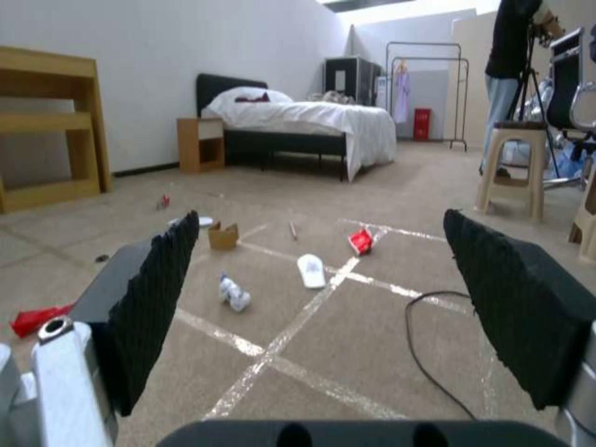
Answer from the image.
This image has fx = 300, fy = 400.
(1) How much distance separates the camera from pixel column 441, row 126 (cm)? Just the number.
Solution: 604.5
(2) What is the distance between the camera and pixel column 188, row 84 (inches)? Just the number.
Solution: 141.2
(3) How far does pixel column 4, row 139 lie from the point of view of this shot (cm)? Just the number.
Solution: 225.1
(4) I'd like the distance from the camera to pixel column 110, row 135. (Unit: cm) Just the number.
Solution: 288.4
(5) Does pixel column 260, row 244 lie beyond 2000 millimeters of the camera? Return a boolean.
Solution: false
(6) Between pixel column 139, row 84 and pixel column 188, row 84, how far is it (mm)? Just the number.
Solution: 622
